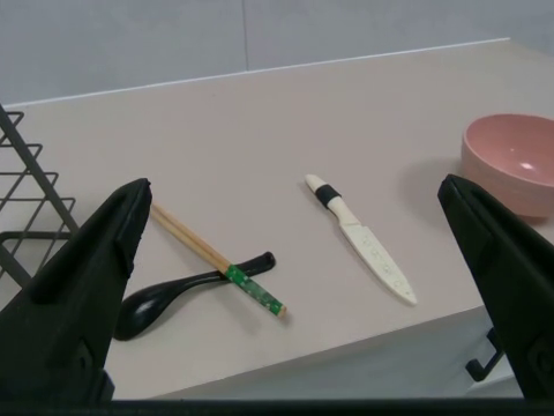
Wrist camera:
Judge whether the pale knife at column 362, row 239 lies more than 80 cm away from the camera. Return a boolean.

False

Find the distance between the chopsticks at column 206, row 250 and the camera. (Unit: centimeters)

38

how far is it the point at column 434, row 328 to the chopsticks at column 206, row 250
(Unit: centimeters)

22

Give the depth of the point at column 324, row 93 relative to the camera. (Unit: centimeters)

69

how far away is the point at column 120, row 35 from the camera in this shot
(Unit: centimeters)

67

Which one is closer to the lens, the point at column 201, row 376 or the point at column 416, row 274, in this image?

point at column 201, row 376

Looking at this photo, is the point at column 50, row 59 farther from the camera than the point at column 434, row 328? Return a boolean.

True

